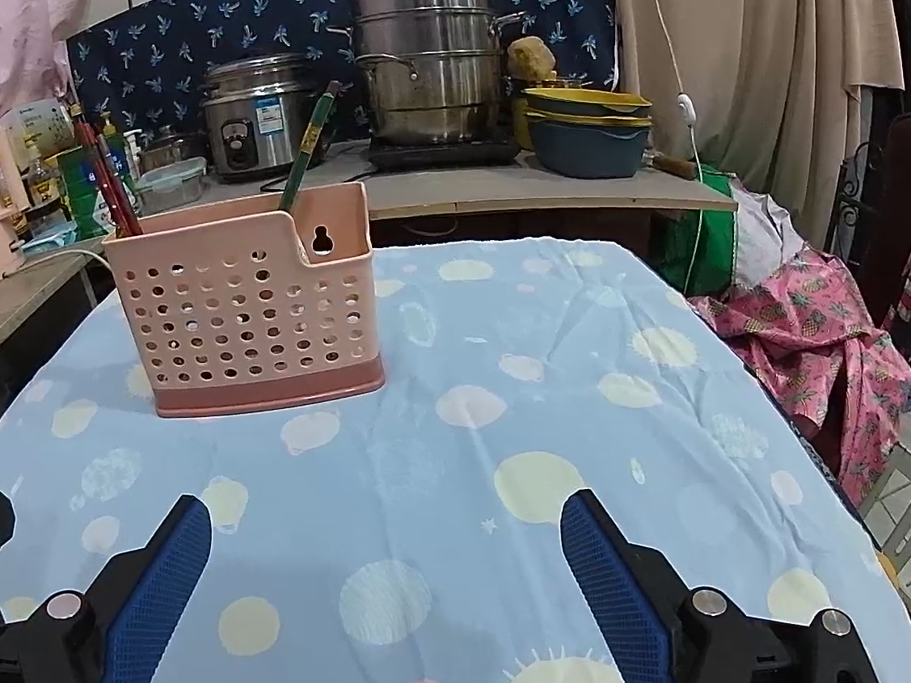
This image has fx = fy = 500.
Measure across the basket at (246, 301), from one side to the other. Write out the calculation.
Real size ≈ 15.9 cm
Opposite edges: (232, 199), (260, 409)
Size in pixels = √((260 − 232)² + (409 − 199)²) = 212 px
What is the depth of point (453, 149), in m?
0.84
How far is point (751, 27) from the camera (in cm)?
75.6
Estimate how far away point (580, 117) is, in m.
0.69
